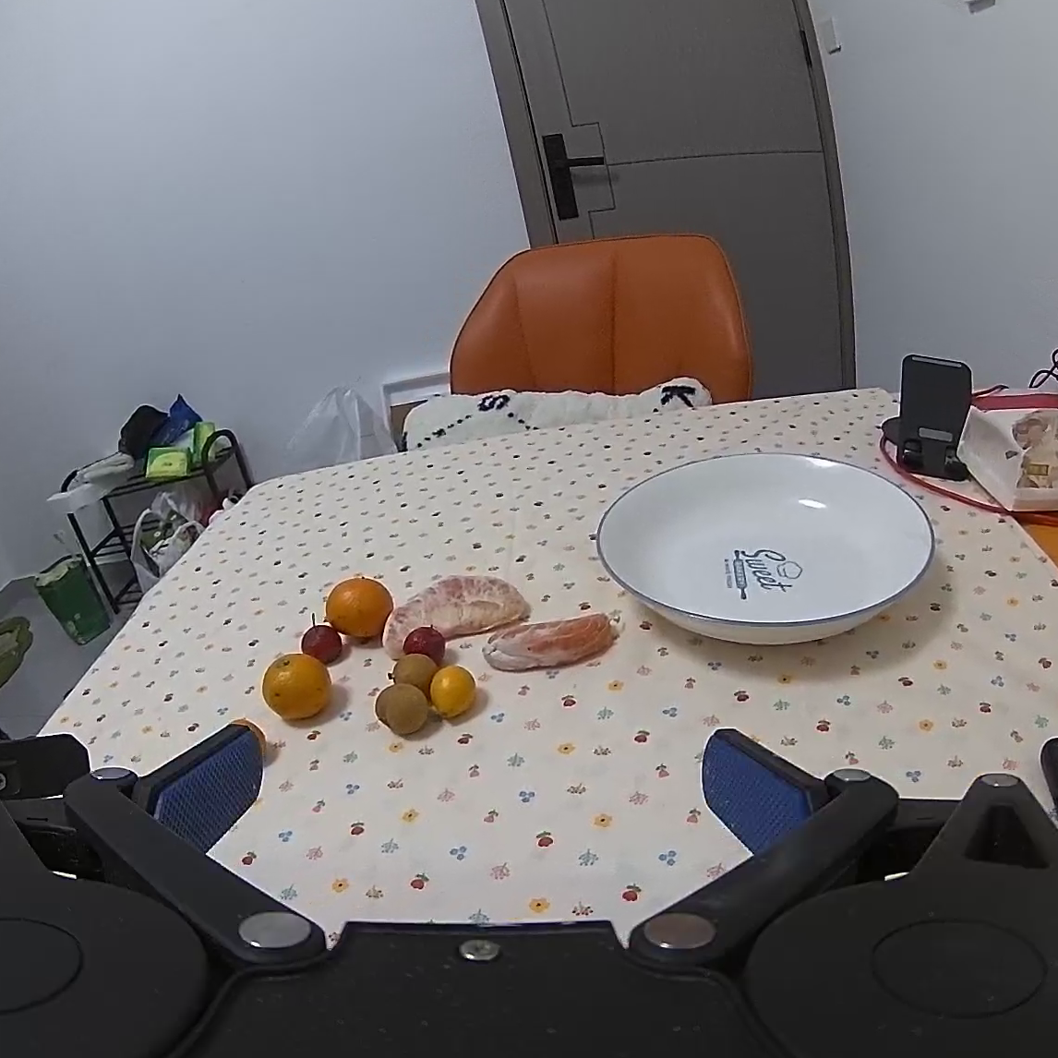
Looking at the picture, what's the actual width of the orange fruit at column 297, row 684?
Somewhere near 3.8 cm.
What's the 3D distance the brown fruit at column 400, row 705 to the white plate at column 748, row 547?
Just about 24.5 cm.
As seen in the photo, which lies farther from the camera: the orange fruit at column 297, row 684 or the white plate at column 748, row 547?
The white plate, it's more distant.
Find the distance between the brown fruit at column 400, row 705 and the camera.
Close to 34.6 cm.
